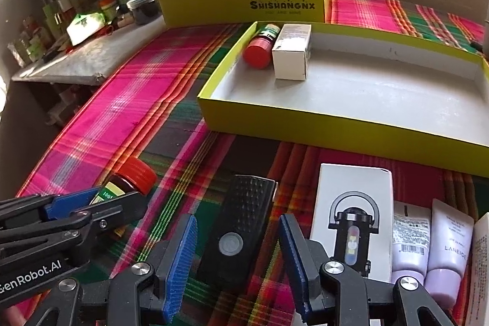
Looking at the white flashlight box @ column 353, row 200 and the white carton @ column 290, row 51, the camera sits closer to the white flashlight box.
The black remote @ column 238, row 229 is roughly 2.8 cm across.
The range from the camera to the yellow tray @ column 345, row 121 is 14.9 cm.
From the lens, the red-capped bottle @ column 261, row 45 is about 23.1 cm away.
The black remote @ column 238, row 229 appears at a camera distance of 12.9 cm.
